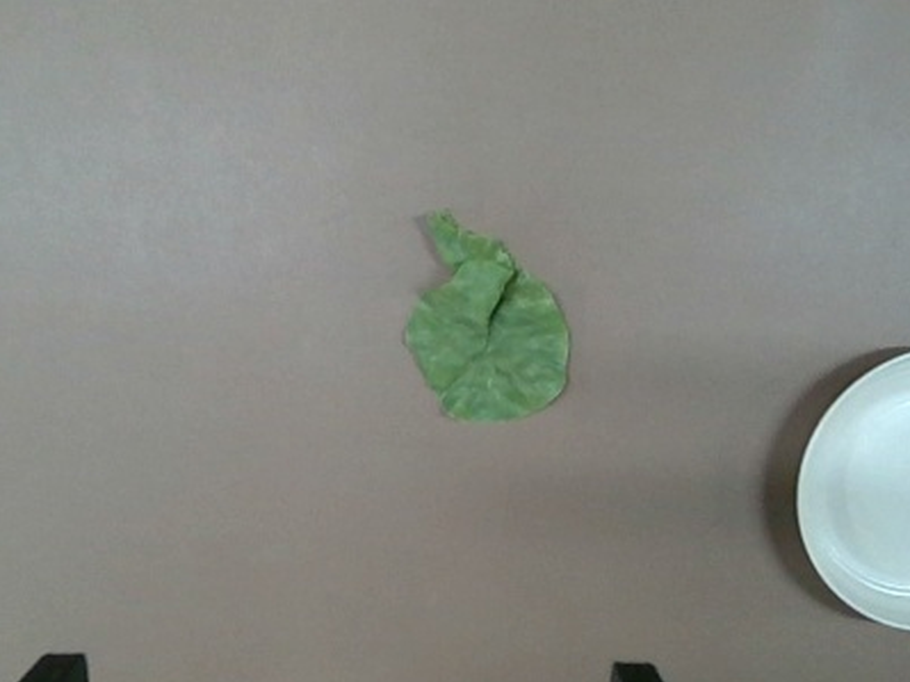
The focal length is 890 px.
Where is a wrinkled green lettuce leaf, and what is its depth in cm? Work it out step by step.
Location: (486, 338)
Edges: (472, 419), (507, 251)
Span in pixels = sqrt((507 - 472)**2 + (419 - 251)**2) = 172 px
Physical span ~ 11.7 cm
Distance from the camera = focal length * physical span / span in pixels = 890 * 11.7 / 172 = 60.5 cm
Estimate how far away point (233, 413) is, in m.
0.618
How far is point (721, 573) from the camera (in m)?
0.627
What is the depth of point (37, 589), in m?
0.636
